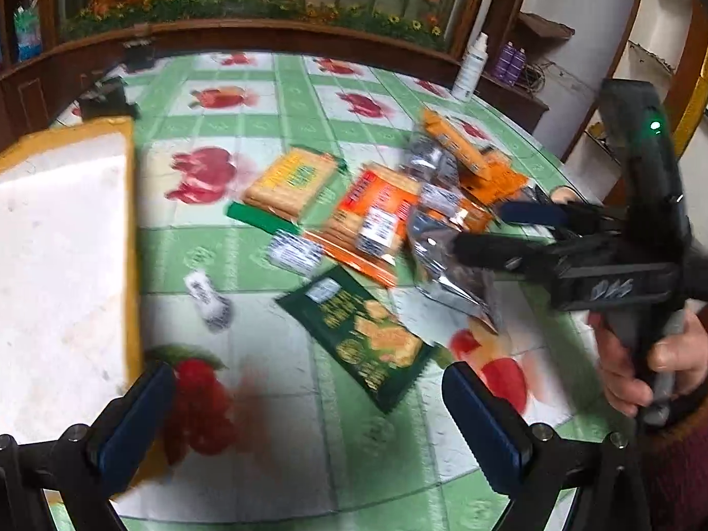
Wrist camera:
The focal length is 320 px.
[request] Which is closer to the camera if you compare the counter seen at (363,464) and the dark green cracker packet?
[reply] The counter is nearer the lens.
[request] What is the true length of the dark green cracker packet, not its size in pixels (centimetres)?
[reply] Around 9.2 cm long.
